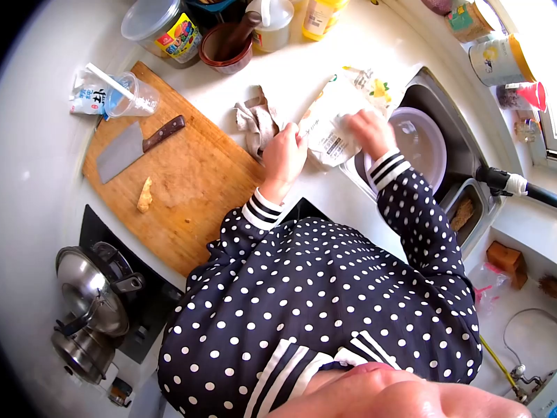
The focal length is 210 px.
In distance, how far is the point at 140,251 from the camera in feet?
1.747

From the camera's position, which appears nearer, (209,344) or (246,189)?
(209,344)

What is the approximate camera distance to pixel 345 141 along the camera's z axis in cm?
41.5

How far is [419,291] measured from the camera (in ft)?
0.755

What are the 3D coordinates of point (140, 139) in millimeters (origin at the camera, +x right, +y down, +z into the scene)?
(-316, -155, 391)

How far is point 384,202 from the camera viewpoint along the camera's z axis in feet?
1.228

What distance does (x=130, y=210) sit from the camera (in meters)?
0.451

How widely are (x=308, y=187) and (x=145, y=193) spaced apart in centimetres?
37.4

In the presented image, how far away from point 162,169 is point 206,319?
0.352 meters

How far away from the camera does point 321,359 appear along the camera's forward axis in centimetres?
14.3

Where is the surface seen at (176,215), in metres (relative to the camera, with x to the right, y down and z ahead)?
(-0.237, 0.015, 0.454)

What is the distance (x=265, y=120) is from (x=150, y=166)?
281 millimetres

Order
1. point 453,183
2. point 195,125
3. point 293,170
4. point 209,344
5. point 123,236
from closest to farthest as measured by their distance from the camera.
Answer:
1. point 209,344
2. point 293,170
3. point 195,125
4. point 123,236
5. point 453,183

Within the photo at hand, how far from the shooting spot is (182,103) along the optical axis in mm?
381

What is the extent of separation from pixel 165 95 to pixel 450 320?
618 millimetres

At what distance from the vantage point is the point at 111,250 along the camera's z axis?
0.498m

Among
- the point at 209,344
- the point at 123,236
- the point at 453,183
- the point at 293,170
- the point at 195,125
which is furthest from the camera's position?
the point at 453,183

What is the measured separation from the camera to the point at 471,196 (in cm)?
57.7

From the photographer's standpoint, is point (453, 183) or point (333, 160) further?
point (453, 183)

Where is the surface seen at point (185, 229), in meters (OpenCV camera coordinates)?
(-0.217, 0.046, 0.463)

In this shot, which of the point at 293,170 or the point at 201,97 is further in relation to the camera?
the point at 201,97

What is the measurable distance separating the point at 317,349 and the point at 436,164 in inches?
29.04

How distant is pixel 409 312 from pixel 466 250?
67.4 cm
